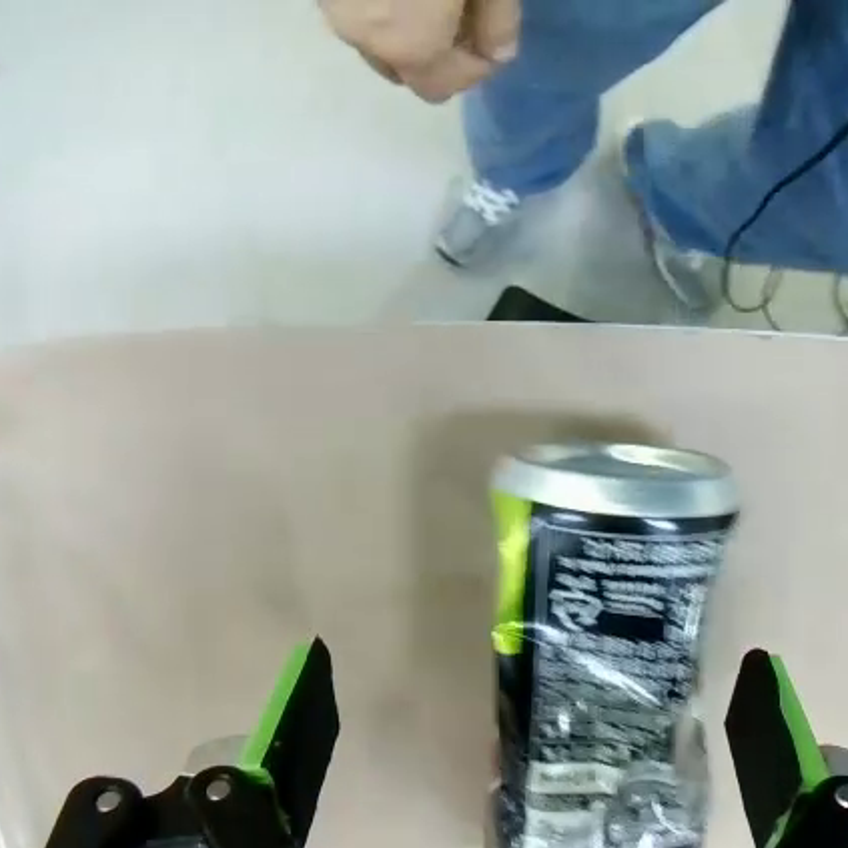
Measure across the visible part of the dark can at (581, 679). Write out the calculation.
Real size ≈ 3.8 cm
Edges: (495, 678), (696, 681)
Apparent size = √((696 − 495)² + (681 − 678)²) = 201 px
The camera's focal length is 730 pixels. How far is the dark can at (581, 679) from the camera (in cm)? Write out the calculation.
Depth = focal length × real size / apparent size = 730 × 3.8 / 201 = 13.8 cm
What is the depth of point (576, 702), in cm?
12.8
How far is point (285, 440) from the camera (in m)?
0.16
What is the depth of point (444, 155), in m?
0.83
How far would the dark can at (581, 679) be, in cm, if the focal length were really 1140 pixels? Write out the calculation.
Depth = focal length × real size / apparent size = 1140 × 3.8 / 201 = 21.6 cm
